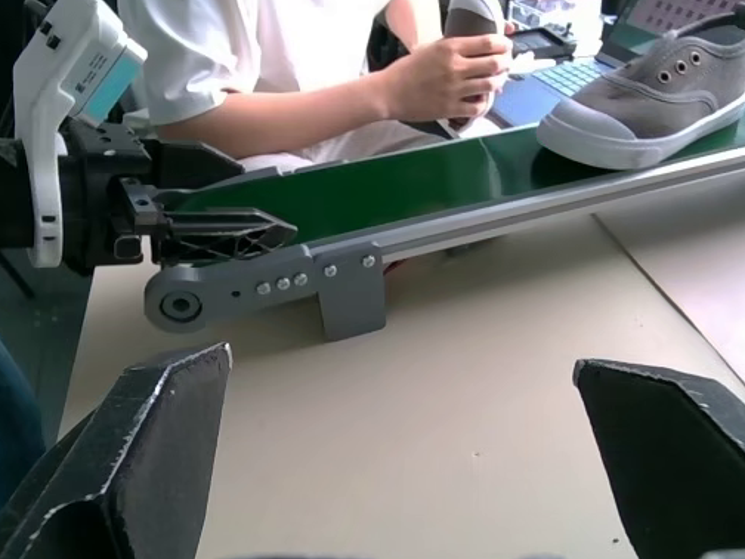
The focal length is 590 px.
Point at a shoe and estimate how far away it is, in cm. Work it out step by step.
Location: (652, 90)
Edges: (640, 56), (686, 145)
Span in pixels = √((686 - 640)² + (145 - 56)²) = 100 px
Physical span ≈ 5.8 cm
Distance from the camera = focal length × physical span / span in pixels = 590 × 5.8 / 100 = 34.2 cm
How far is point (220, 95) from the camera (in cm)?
64.7
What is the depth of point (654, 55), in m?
0.330
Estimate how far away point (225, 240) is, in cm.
27.8
